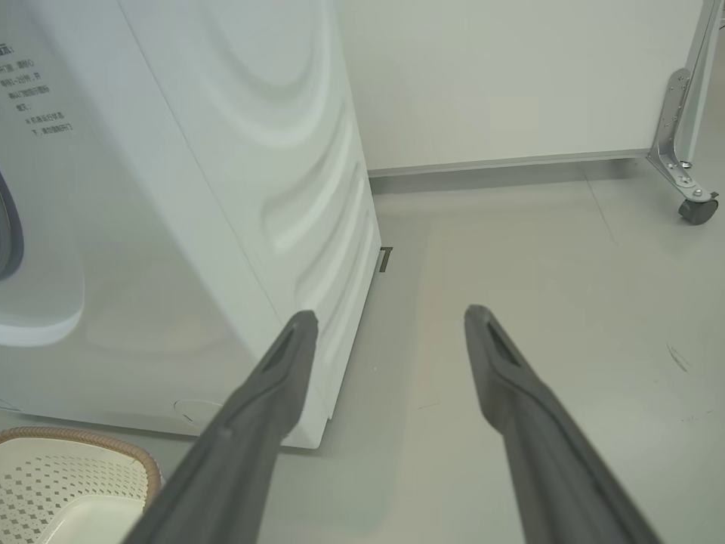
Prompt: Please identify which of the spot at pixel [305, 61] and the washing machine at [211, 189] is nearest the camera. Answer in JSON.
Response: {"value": "washing machine at [211, 189]"}

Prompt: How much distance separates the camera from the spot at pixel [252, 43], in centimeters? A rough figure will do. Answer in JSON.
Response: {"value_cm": 33}

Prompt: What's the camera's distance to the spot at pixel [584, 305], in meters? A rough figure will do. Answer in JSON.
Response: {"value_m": 0.58}

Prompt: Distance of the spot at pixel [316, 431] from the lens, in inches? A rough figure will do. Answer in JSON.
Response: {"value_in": 18}

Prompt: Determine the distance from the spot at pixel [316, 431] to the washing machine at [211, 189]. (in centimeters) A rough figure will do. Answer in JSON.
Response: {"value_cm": 31}

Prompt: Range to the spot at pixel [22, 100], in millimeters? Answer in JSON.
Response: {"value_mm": 206}

